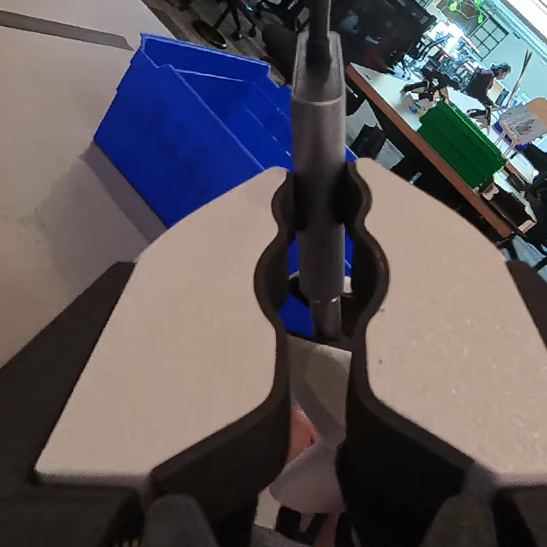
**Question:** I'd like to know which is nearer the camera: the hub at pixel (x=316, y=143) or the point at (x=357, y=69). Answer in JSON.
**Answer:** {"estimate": "hub at pixel (x=316, y=143)"}

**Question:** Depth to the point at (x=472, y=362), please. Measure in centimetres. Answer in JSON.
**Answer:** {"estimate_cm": 7.6}

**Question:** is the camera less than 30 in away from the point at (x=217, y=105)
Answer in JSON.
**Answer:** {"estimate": true}

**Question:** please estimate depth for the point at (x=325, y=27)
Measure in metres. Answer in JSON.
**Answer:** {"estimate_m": 0.109}

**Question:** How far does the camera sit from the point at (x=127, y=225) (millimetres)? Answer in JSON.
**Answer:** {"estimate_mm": 425}

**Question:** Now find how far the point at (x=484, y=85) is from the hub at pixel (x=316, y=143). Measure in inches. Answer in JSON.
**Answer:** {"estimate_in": 190.4}

